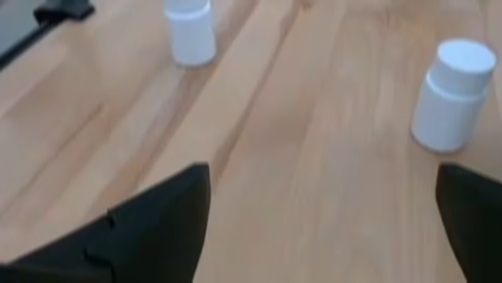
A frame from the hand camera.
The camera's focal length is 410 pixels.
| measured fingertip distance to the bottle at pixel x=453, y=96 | 17.7 cm. |
